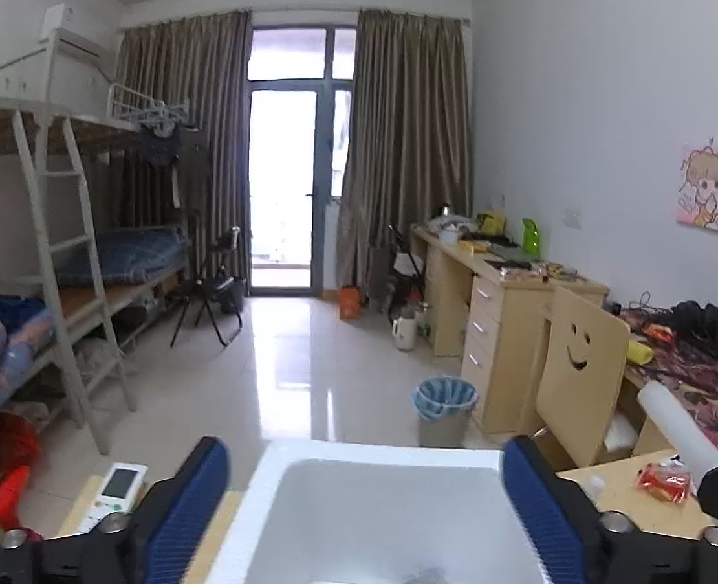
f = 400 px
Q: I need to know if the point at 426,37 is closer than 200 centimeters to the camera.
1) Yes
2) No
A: 2
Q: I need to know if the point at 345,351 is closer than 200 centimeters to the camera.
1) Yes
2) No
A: 2
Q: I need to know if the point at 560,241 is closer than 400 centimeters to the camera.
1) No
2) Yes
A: 2
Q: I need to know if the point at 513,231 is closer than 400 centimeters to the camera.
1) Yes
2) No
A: 1
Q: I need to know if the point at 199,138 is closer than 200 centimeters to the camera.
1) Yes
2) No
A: 2
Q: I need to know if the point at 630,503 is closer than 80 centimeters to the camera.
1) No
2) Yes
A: 2
